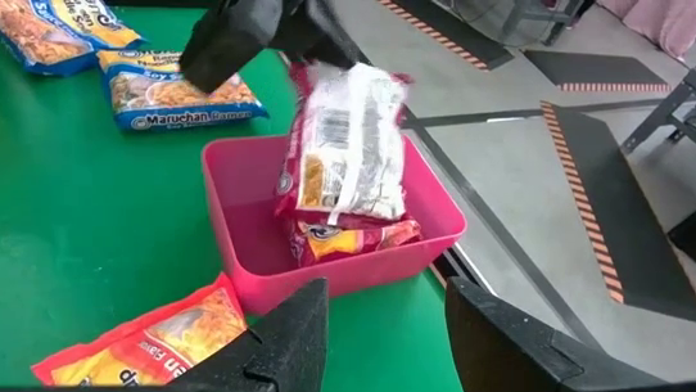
Operator: what's the side-to-side gap from the fingers to the dark red noodle packet at [341, 134]
Options: right: 2.3 cm | left: 2.3 cm
Robot: left: 2.3 cm
Operator: Say whether the pink tray at [239, 211] is less than 60 cm from the pincer tips.
Options: Yes | No
Robot: Yes
